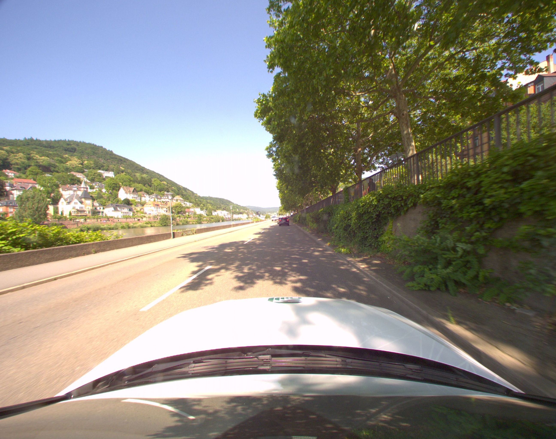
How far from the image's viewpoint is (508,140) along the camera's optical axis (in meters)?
3.05

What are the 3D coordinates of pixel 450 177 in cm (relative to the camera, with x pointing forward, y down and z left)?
(353, -68, -285)

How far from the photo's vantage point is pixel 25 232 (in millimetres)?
8938

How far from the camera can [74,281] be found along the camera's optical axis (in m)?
6.03

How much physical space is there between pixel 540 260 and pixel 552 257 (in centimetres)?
11

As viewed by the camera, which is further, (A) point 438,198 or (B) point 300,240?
(B) point 300,240

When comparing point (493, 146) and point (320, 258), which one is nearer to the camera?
point (493, 146)

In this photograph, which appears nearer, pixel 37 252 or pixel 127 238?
pixel 37 252

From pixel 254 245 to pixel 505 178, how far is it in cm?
1014

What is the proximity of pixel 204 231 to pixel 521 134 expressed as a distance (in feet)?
86.6

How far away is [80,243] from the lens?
10.9 meters

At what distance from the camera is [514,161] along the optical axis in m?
2.59

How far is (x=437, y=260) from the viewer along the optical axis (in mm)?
3754

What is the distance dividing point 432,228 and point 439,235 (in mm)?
466

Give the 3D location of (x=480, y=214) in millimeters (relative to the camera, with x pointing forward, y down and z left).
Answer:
(3344, -61, -3188)

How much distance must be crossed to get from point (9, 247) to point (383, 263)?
13929 mm

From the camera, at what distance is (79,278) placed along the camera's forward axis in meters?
6.28

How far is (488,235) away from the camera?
3.24m

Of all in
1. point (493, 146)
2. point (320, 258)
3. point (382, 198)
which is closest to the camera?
point (493, 146)

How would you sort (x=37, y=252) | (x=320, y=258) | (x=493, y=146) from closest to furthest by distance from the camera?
(x=493, y=146) → (x=320, y=258) → (x=37, y=252)

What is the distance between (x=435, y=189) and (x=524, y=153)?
1471 millimetres

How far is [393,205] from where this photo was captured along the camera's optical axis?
5.80 metres

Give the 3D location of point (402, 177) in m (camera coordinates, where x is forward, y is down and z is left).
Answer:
(6.06, -1.18, -3.50)
